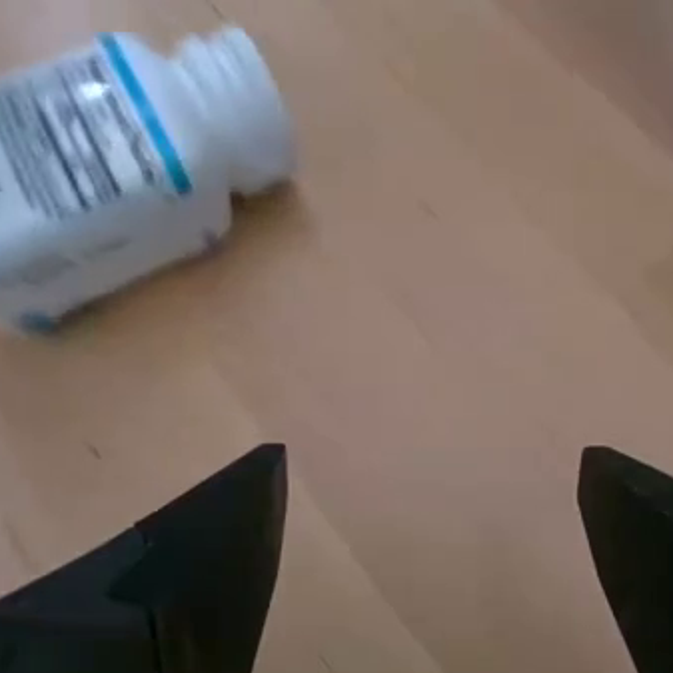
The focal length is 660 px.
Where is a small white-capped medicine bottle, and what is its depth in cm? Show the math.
Location: (68, 168)
Endpoints: (57, 58), (138, 277)
Span in the image = √((138 - 57)² + (277 - 58)²) = 233 px
Real span ≈ 5.2 cm
Depth = focal length · real span / span in the image = 660 · 5.2 / 233 = 14.7 cm
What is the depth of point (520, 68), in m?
0.199
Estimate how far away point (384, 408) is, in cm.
16.0
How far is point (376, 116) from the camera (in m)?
0.192
